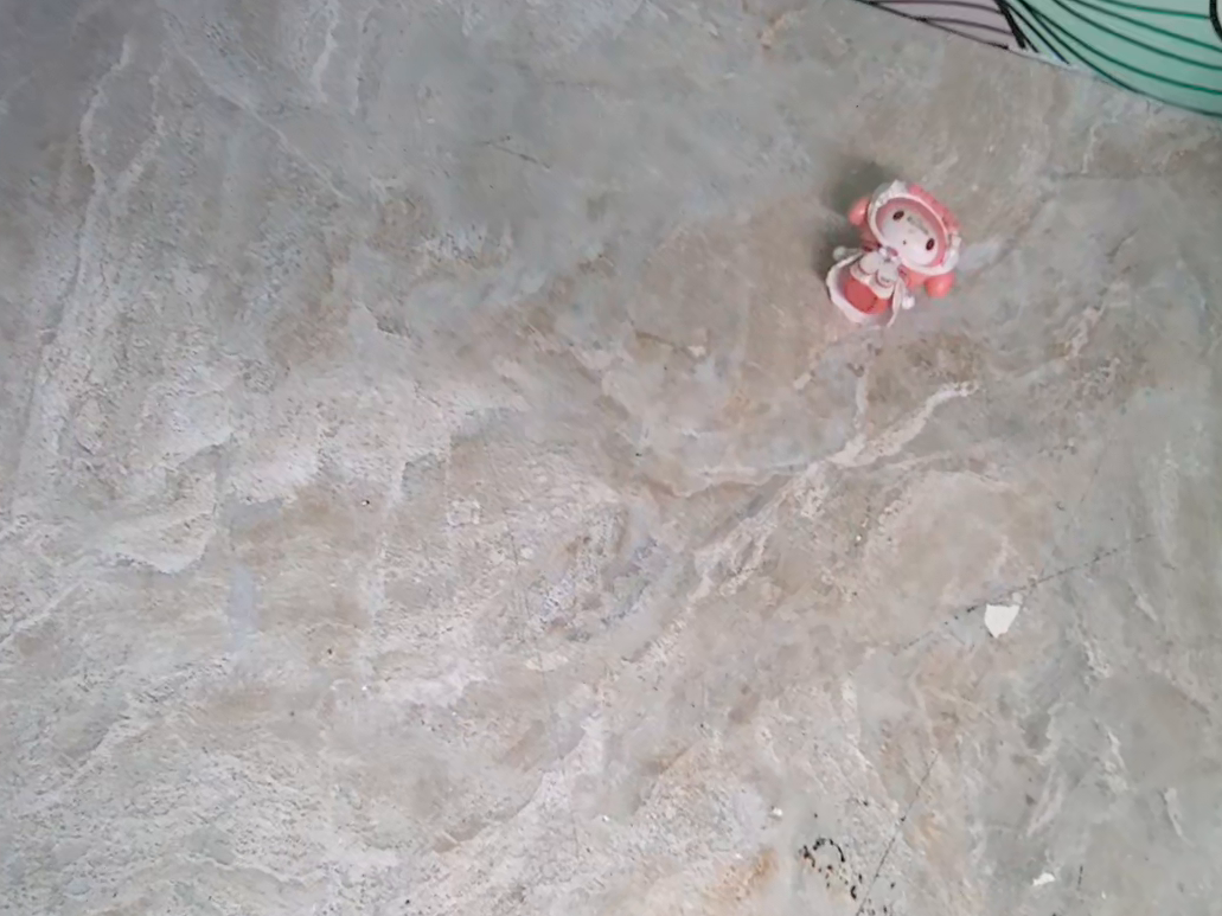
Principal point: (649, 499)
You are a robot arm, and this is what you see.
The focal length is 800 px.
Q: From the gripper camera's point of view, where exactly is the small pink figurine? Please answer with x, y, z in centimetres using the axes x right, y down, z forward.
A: (12.9, -12.9, 37.4)
